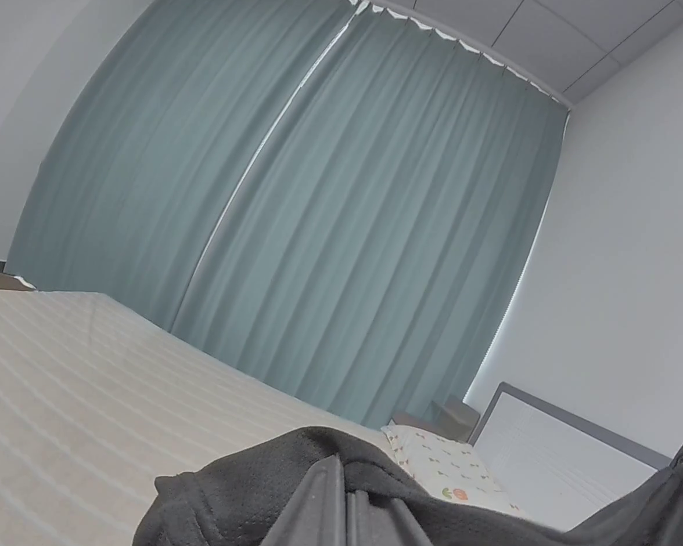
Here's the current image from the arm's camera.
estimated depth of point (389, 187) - 5 feet
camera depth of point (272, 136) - 5 feet
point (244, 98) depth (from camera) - 6 feet
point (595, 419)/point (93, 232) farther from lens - point (93, 232)
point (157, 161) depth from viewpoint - 5 feet
